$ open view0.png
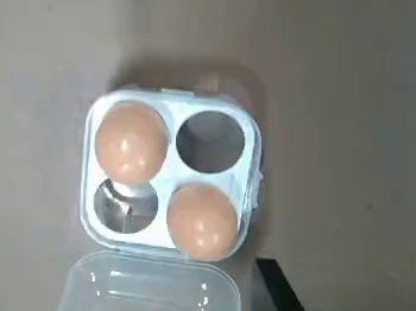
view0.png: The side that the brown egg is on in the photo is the left.
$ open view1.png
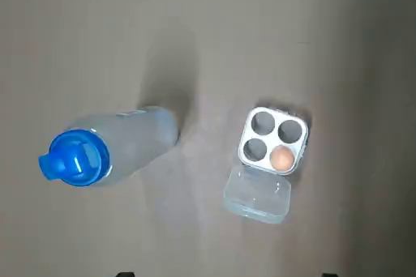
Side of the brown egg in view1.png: right.
